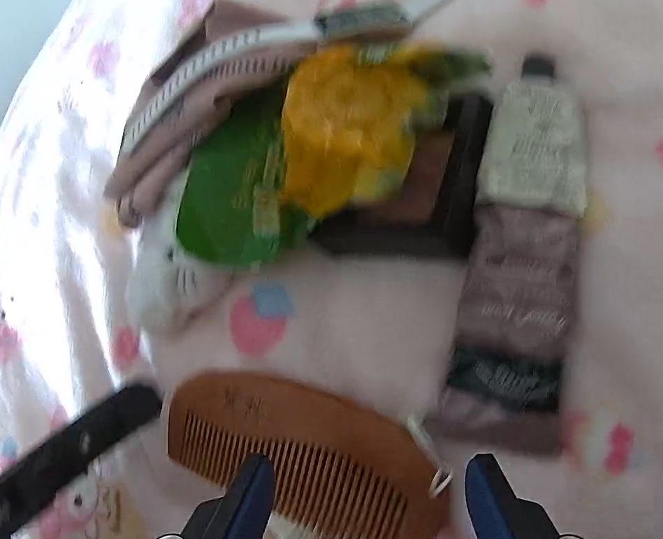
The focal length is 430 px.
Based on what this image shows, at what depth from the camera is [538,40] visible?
0.491 ft

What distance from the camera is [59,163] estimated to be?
0.311m

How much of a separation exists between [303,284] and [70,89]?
0.365 m

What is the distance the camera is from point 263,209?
178mm

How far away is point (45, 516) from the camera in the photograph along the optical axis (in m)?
0.211

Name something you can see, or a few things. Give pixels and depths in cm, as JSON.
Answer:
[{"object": "brown wooden comb", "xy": [305, 439], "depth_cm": 15.0}]

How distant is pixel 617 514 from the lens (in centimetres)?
10.0

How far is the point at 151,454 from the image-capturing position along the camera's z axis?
199mm

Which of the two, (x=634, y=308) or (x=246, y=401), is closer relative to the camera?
(x=634, y=308)

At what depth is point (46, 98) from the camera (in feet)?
1.288

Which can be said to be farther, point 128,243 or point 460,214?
point 128,243

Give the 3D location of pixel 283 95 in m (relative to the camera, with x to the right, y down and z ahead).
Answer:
(-0.022, -0.078, 0.181)

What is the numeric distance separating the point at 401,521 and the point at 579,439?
69 millimetres

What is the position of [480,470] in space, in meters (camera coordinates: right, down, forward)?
(0.037, 0.049, 0.094)

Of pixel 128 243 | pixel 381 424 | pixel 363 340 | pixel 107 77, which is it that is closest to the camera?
pixel 381 424

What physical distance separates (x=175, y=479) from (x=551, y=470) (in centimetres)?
17.5

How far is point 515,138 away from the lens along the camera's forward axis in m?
0.148

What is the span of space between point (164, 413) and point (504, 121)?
20.5 centimetres
